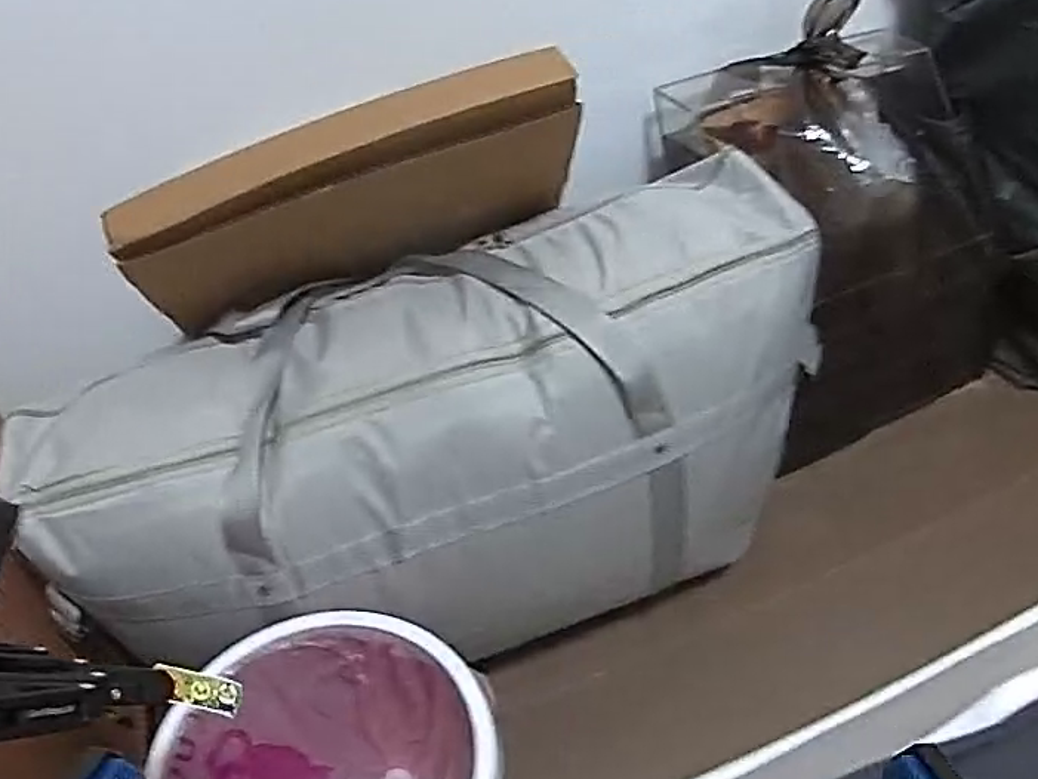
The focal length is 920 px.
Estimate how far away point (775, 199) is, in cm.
70.3
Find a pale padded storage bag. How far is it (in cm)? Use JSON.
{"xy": [492, 445], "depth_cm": 67.9}
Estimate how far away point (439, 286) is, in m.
0.731
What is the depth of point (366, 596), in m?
0.715
